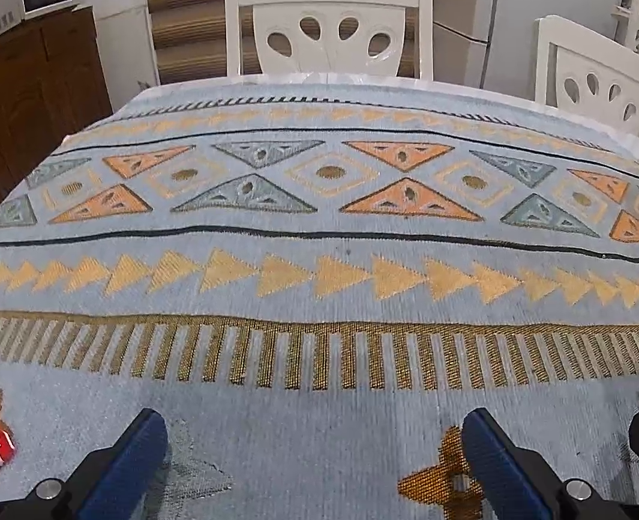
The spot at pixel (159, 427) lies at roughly 4.0 inches from the camera.
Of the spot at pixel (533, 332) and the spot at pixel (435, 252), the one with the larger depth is the spot at pixel (435, 252).
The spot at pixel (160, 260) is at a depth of 7.1 inches.
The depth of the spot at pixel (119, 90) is 62.3 inches.
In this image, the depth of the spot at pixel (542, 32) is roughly 19.6 inches.
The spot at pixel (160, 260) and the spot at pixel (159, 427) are 3.9 inches apart.
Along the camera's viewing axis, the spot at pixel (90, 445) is 4.2 inches out.
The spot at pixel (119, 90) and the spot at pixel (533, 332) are 80.6 inches apart.
